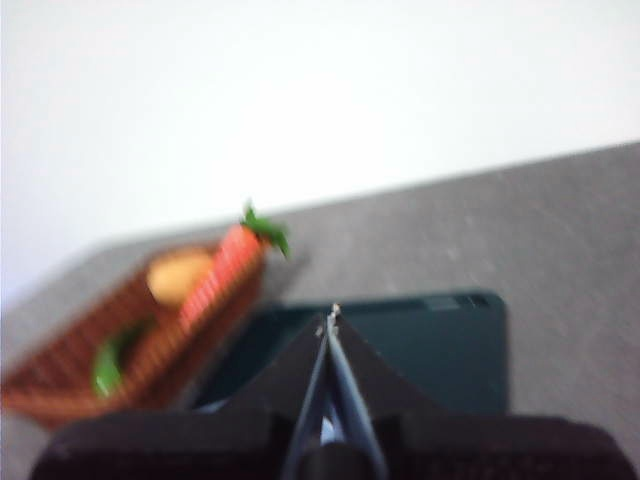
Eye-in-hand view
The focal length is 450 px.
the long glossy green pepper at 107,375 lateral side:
Left
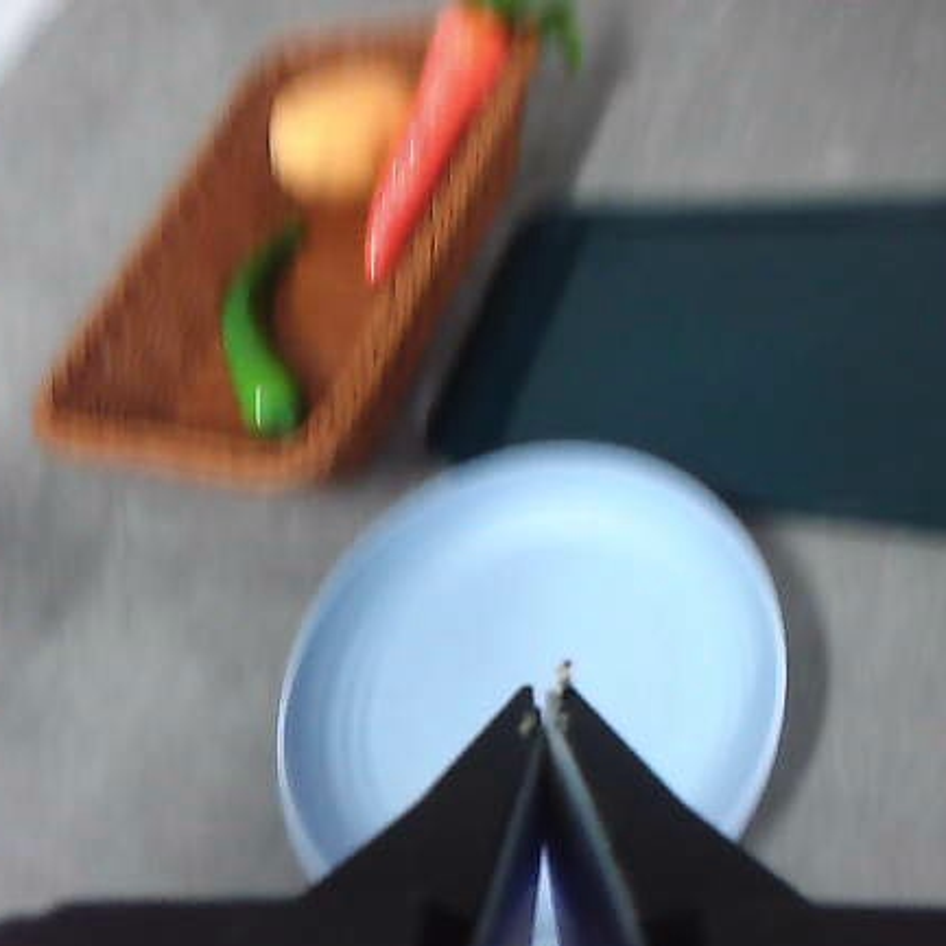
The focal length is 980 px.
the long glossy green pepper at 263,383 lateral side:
Left
